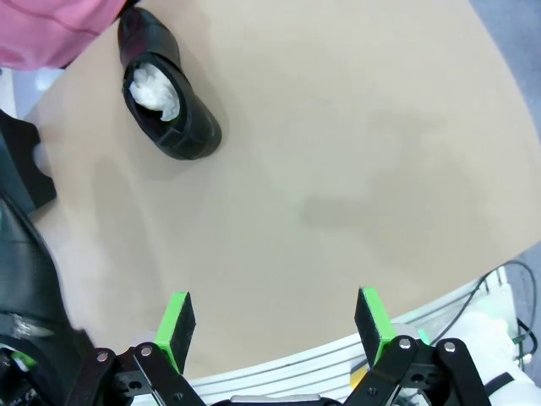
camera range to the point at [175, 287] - 429 millimeters
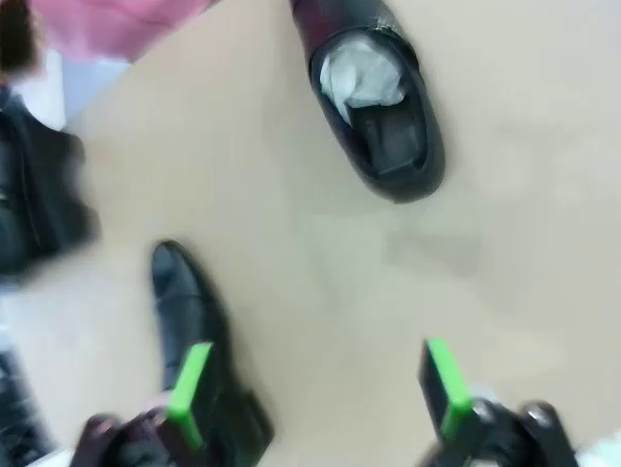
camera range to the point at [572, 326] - 282 millimeters
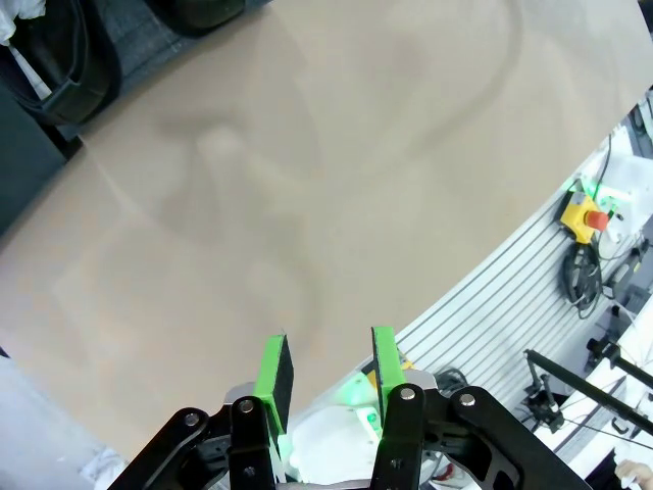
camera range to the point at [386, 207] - 393 millimeters
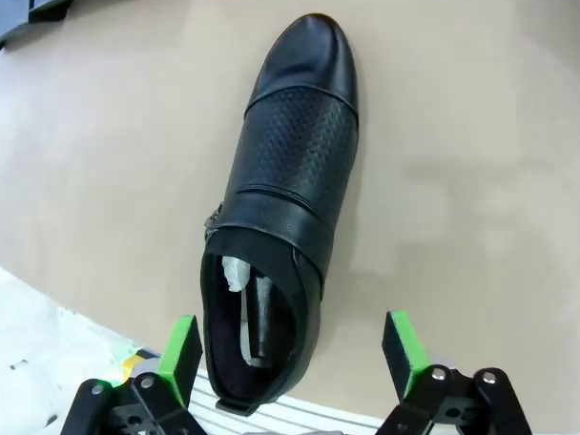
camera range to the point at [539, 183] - 202 millimeters
